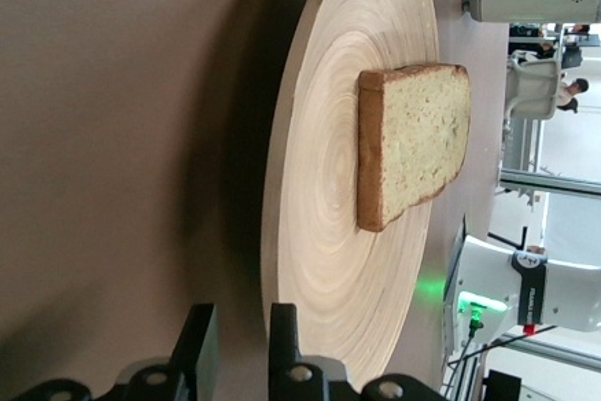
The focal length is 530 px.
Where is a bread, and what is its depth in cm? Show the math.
Location: (413, 110)
Endpoints: (412, 205), (414, 67)
Size in pixels = √((414 − 412)² + (205 − 67)²) = 138 px
Actual size ≈ 10.6 cm
Distance from the camera = focal length × actual size / size in pixels = 530 × 10.6 / 138 = 40.7 cm
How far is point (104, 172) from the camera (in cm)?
18.0
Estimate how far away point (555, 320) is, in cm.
87.4
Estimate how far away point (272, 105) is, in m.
0.279
